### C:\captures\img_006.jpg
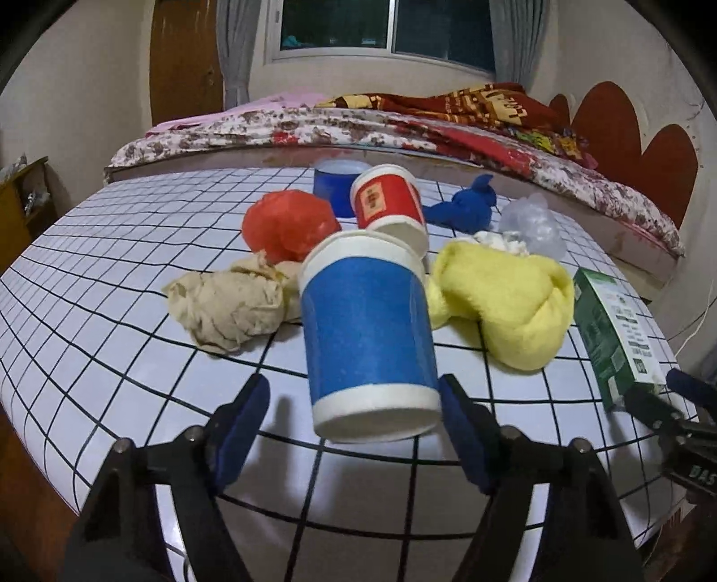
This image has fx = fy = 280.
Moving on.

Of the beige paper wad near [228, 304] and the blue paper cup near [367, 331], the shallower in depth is the blue paper cup.
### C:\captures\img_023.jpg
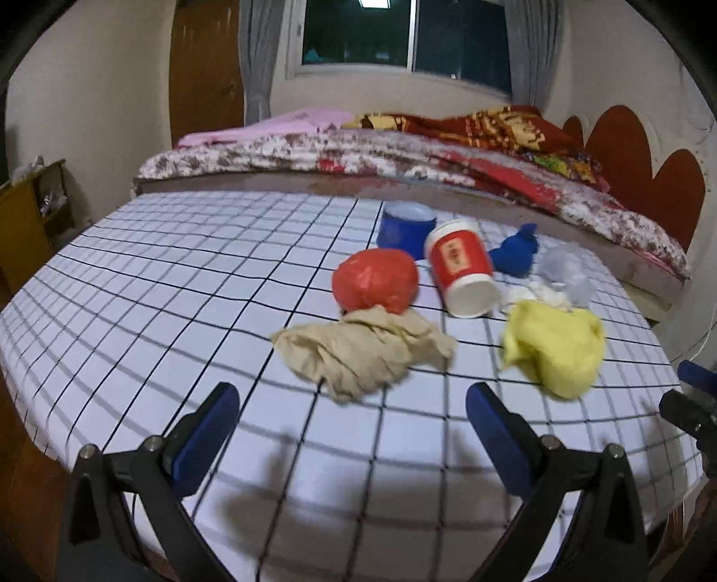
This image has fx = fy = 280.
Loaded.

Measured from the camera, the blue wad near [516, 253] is 30.2 cm away.
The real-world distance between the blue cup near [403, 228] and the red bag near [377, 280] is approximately 13.6 cm.
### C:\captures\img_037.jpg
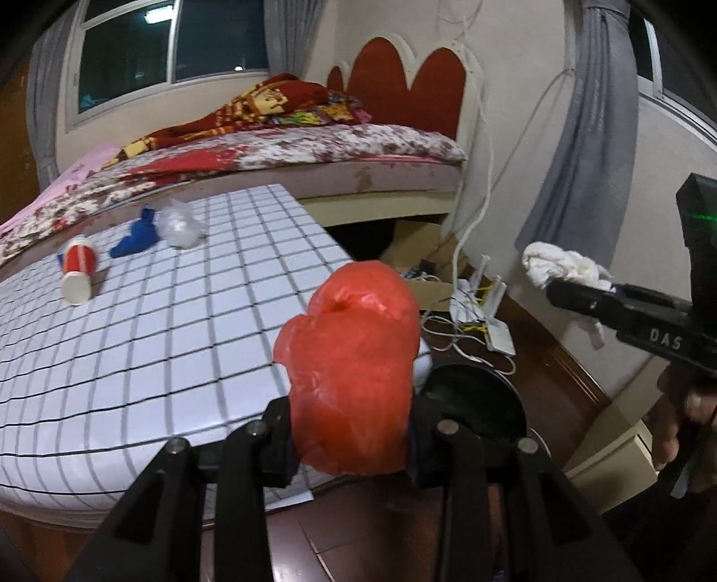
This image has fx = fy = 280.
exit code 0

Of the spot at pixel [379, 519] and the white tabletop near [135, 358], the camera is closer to the white tabletop near [135, 358].
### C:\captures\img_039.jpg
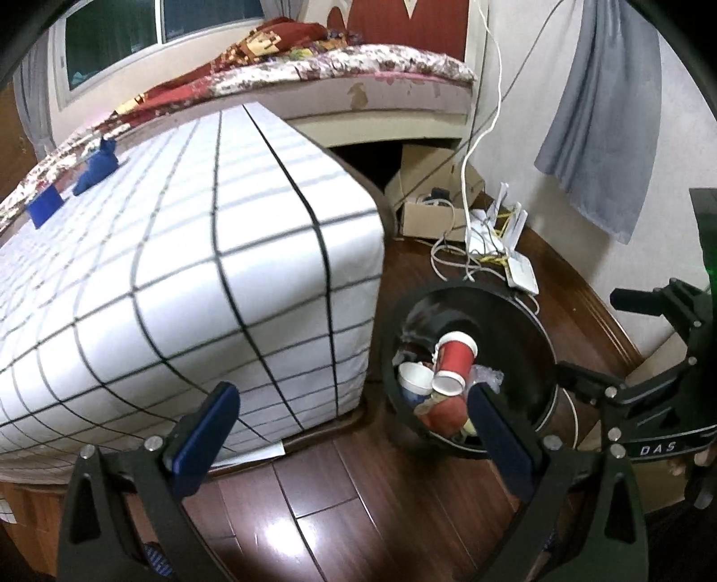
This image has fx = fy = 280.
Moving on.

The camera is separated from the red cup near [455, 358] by 39.0 cm.
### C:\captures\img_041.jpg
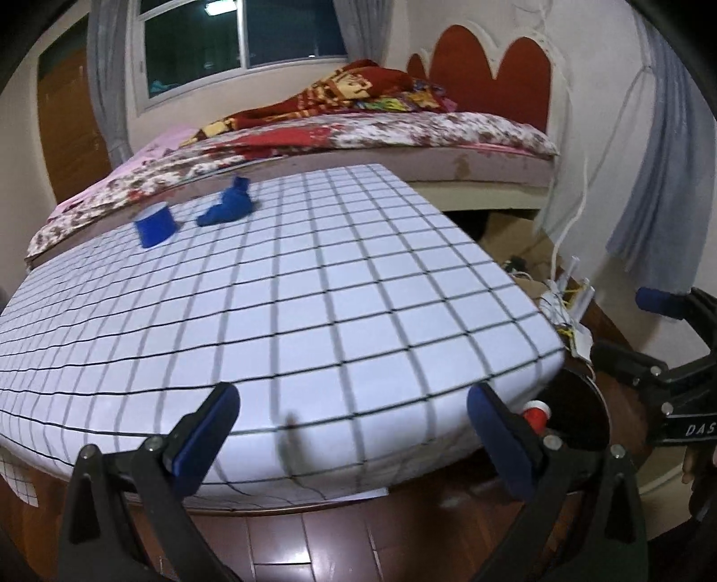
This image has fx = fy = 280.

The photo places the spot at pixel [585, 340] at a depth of 62.0 cm.
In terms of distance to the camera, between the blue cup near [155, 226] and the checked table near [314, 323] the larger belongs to the blue cup.
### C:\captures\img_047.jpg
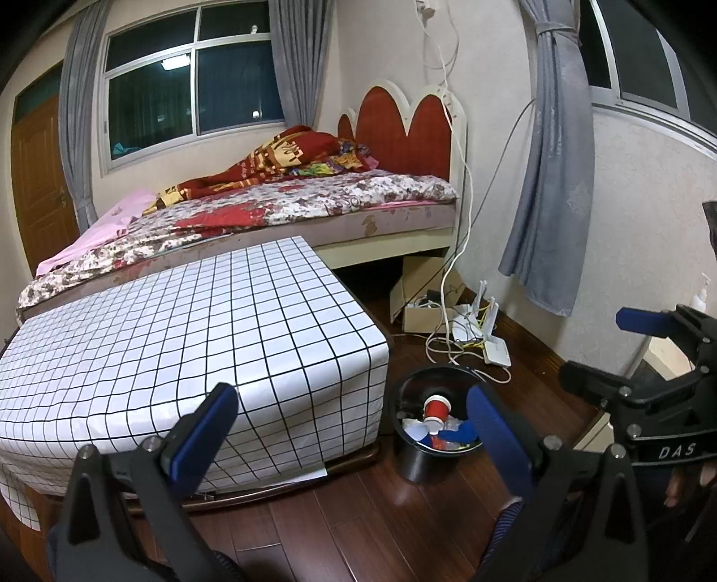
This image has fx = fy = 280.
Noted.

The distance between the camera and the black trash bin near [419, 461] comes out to 53.6 cm.
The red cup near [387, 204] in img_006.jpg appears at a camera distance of 19.9 cm.
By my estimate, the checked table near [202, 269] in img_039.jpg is 10.5 cm from the camera.
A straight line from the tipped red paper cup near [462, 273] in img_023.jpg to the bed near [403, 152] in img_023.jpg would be 39.6 cm long.
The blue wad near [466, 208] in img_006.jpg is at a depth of 27.5 cm.
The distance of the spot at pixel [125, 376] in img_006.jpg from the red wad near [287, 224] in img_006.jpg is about 14.7 cm.
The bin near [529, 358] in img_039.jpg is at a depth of 33.4 cm.
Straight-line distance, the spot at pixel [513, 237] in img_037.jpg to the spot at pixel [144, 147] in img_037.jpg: 168.2 cm.
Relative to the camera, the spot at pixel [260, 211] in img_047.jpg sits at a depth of 81.3 cm.
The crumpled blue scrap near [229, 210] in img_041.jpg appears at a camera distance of 36.6 cm.
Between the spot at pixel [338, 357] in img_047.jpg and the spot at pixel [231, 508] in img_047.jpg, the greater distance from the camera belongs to the spot at pixel [231, 508] in img_047.jpg.
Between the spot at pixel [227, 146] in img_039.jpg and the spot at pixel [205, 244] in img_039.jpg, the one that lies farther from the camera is the spot at pixel [227, 146] in img_039.jpg.
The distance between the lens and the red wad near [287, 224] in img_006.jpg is 15.6 cm.
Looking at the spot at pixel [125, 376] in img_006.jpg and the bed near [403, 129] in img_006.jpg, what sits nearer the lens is the spot at pixel [125, 376] in img_006.jpg.
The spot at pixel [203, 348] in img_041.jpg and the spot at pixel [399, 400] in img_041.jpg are 15.4 cm apart.
